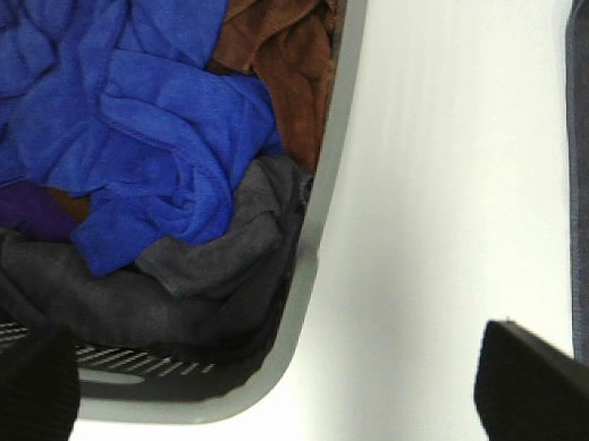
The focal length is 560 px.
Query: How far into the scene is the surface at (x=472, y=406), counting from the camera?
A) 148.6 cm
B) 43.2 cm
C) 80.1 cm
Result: B)
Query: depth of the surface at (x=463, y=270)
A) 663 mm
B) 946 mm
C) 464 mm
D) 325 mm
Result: C)
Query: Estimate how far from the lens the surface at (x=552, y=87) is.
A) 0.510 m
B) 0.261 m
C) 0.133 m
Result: A)
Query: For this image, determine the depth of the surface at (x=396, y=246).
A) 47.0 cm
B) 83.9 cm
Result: A)
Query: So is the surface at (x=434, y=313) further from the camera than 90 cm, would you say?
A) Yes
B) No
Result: B)
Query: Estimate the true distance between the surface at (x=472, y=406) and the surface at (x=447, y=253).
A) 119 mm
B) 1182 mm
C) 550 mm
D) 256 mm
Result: A)
